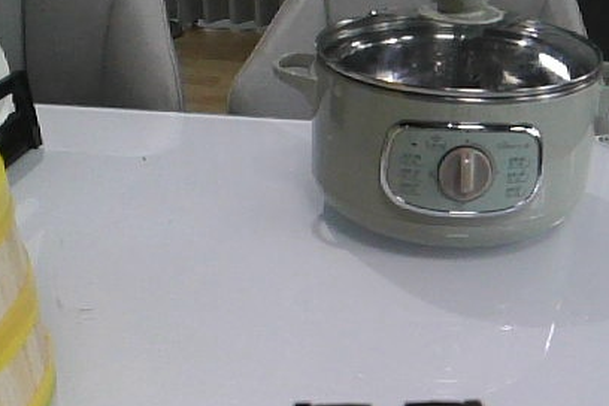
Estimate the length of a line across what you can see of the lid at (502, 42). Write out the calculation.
Actual size ~ 22.1 cm
Edges: (348, 20), (601, 57)
Apparent size = sqrt((601 - 348)**2 + (57 - 20)**2) = 256 px
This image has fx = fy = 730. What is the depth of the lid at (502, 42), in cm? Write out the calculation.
Depth = focal length * actual size / apparent size = 730 * 22.1 / 256 = 63.0 cm
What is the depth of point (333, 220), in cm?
65.1
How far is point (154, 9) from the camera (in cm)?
91.7
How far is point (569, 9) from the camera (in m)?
0.93
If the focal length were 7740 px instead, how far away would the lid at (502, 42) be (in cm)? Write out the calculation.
Depth = focal length * actual size / apparent size = 7740 * 22.1 / 256 = 668.2 cm
